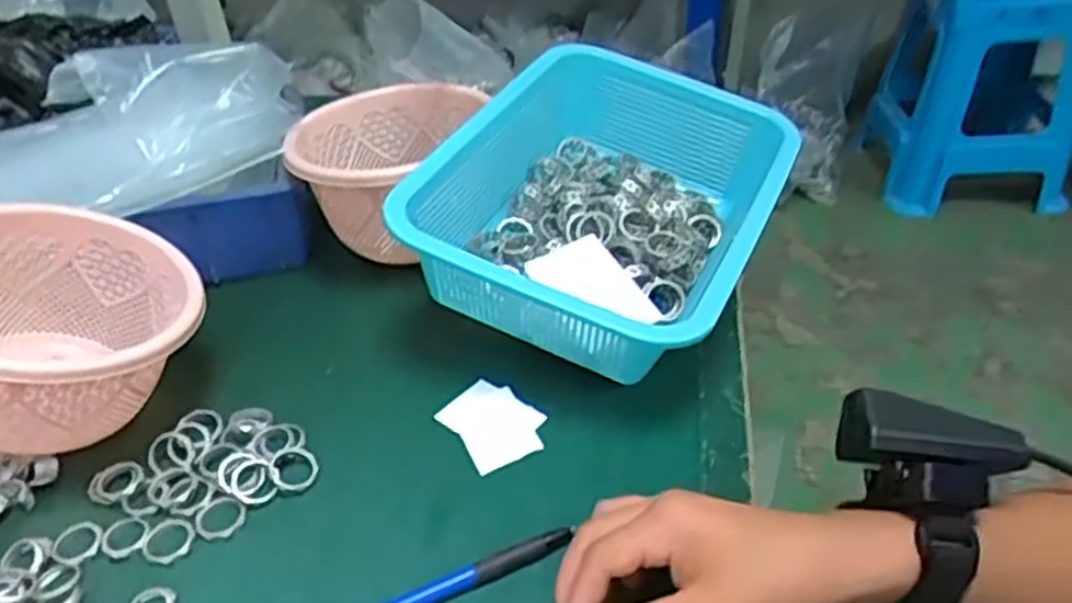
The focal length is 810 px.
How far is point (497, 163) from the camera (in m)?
0.483
